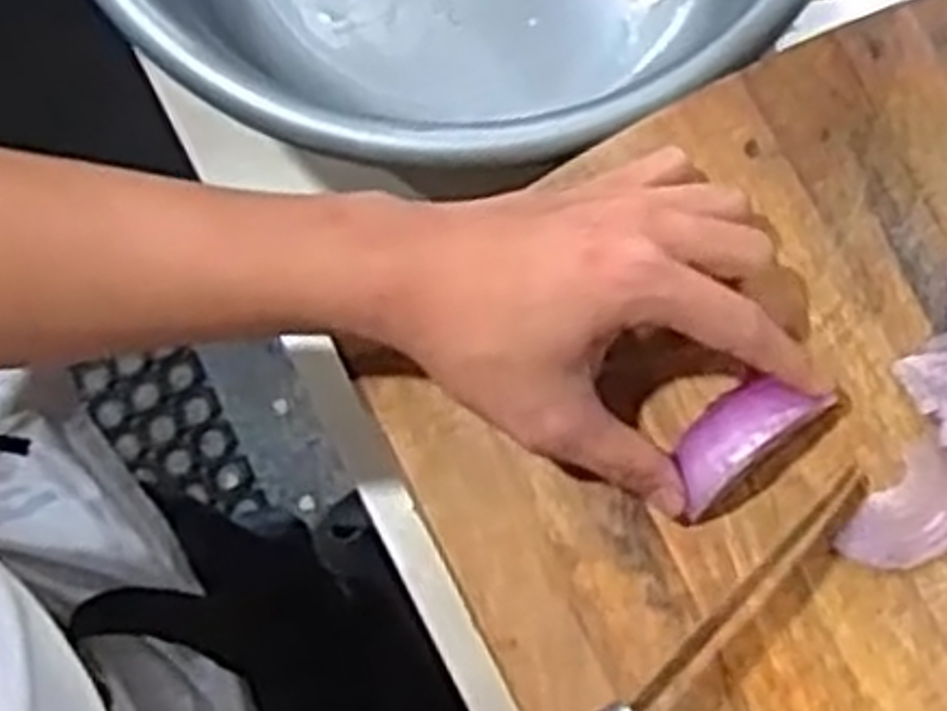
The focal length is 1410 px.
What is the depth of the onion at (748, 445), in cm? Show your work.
Endpoints: (688, 522), (833, 396)
Physical span ≈ 6.6 cm
Span in the image = √((833 − 688)² + (522 − 396)²) = 192 px
Distance = focal length × physical span ÷ span in the image = 1410 × 6.6 ÷ 192 = 48.5 cm
